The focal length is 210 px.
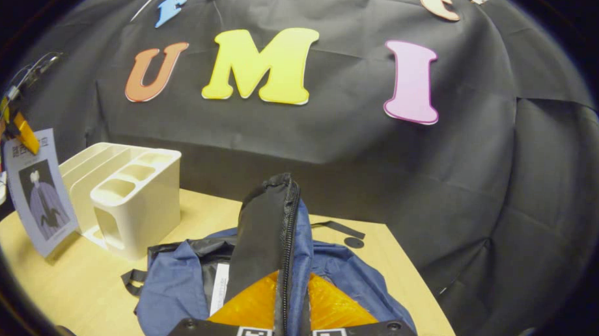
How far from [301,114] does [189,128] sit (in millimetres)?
382

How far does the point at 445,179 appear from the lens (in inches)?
21.92

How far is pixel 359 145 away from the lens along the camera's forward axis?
584 millimetres

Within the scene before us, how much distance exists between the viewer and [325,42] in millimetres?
560

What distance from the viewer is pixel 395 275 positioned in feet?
1.213

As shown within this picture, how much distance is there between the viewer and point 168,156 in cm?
43.4

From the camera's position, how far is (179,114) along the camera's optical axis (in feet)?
2.158

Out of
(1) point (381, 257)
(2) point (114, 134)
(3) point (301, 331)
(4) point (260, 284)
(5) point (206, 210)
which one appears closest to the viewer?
(3) point (301, 331)

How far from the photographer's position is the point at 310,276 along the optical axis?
0.401 feet

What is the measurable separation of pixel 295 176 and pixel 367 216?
0.266m

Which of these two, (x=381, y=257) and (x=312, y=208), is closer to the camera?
(x=381, y=257)

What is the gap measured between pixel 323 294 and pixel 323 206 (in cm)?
55.4

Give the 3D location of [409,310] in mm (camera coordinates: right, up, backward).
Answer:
(202, -272, -255)

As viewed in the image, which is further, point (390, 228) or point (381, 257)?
point (390, 228)

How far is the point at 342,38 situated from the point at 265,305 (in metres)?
0.734

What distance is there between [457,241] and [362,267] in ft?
1.748

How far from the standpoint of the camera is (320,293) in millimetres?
99

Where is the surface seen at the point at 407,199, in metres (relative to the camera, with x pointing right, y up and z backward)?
(0.333, -0.098, -0.596)

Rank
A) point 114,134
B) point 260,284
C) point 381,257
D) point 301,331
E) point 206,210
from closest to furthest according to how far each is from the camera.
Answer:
point 301,331, point 260,284, point 381,257, point 206,210, point 114,134

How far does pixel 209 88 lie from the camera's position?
633 mm

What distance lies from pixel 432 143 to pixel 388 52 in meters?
0.336

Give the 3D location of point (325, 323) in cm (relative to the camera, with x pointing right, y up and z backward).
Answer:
(1.2, -7.3, -6.7)
